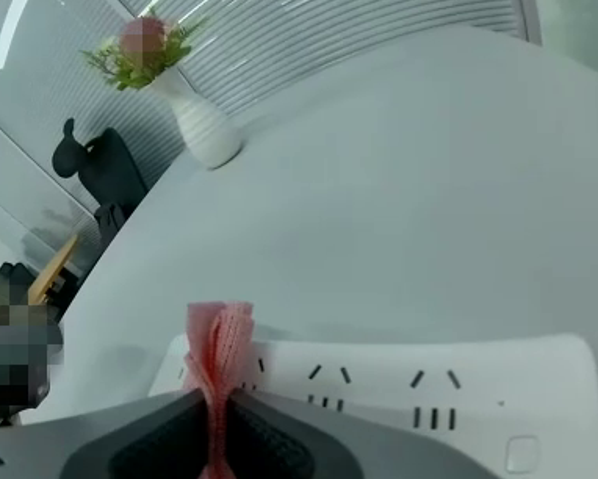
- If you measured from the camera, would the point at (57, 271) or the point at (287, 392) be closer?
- the point at (287, 392)
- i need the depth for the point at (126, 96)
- 72 centimeters
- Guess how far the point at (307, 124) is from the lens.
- 39 centimeters
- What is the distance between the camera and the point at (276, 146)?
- 38 centimeters
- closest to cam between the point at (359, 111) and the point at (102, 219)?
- the point at (359, 111)
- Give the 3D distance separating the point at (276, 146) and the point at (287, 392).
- 37 centimeters
